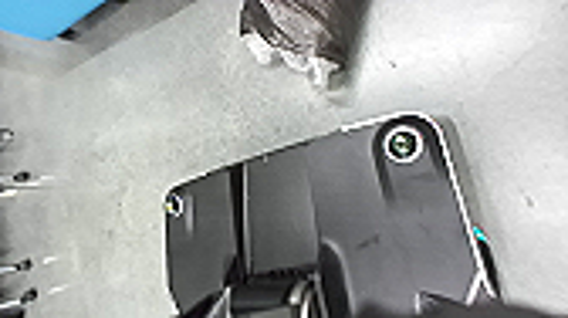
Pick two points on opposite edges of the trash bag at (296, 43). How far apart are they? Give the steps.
True size ≈ 28.9 cm
Edges: (248, 43), (353, 43)
Size in the image = 353 − 248 = 105 px
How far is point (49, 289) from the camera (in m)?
1.713
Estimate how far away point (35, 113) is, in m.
1.841
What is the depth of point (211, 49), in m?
1.086
